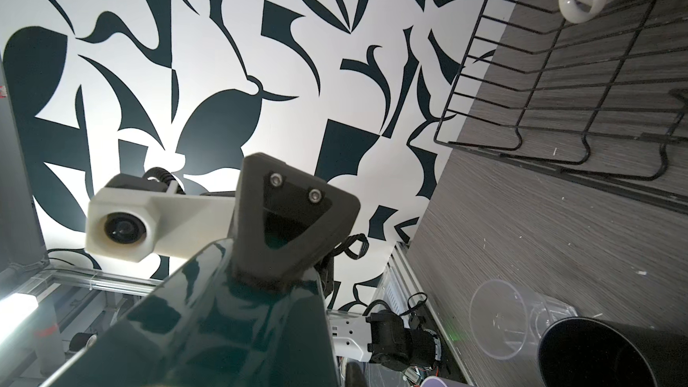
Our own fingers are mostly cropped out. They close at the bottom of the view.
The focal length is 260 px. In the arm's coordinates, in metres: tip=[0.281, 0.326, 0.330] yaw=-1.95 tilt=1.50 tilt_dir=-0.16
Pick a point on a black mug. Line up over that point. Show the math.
Black mug: at (633, 381)
Where the gripper would land: right of the image
Offset right in the image ≈ -0.070 m
Offset up in the image ≈ 0.062 m
Image right, in the arm's axes = (cos(yaw), sin(yaw)) = (cos(-1.95), sin(-1.95)) = (-0.370, -0.929)
Image up, in the arm's axes = (-sin(yaw), cos(yaw)) = (0.929, -0.370)
Move = offset right × image right + offset up × image up = -0.070 × (-0.370, -0.929) + 0.062 × (0.929, -0.370) = (0.083, 0.042) m
New position = tip + move = (0.281, 0.326) + (0.083, 0.042) = (0.364, 0.368) m
Length of the move = √(0.083² + 0.042²) = 0.093 m
Lined up before moving (within 0.02 m)? 0.093 ≥ 0.02, so no
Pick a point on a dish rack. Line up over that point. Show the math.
Dish rack: at (638, 114)
Where the gripper would land: right of the image
Offset right in the image ≈ 0.100 m, ignoring height (the point only appears left of the landing spot because of the viewpoint)
Offset up in the image ≈ 0.246 m
Image right, in the arm's axes = (cos(yaw), sin(yaw)) = (cos(-1.95), sin(-1.95)) = (-0.370, -0.929)
Image up, in the arm's axes = (-sin(yaw), cos(yaw)) = (0.929, -0.370)
Move = offset right × image right + offset up × image up = 0.100 × (-0.370, -0.929) + 0.246 × (0.929, -0.370) = (0.192, -0.184) m
New position = tip + move = (0.281, 0.326) + (0.192, -0.184) = (0.473, 0.142) m
Length of the move = √(0.192² + (-0.184)²) = 0.266 m
Lined up before moving (within 0.02 m)? 0.266 ≥ 0.02, so no
